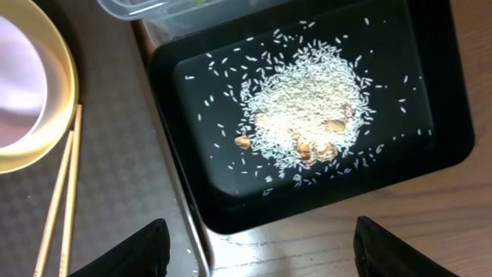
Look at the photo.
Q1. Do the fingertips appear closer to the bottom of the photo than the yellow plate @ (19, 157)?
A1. yes

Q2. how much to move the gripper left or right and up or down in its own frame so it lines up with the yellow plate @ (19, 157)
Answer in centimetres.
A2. 25.0 centimetres left / 5.4 centimetres down

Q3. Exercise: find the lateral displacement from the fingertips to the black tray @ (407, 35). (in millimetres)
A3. 153 millimetres right

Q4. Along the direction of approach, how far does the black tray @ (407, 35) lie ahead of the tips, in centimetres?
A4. 21.9 centimetres

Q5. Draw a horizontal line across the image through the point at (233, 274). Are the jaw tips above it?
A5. yes

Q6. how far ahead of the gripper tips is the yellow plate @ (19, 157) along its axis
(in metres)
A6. 0.169 metres

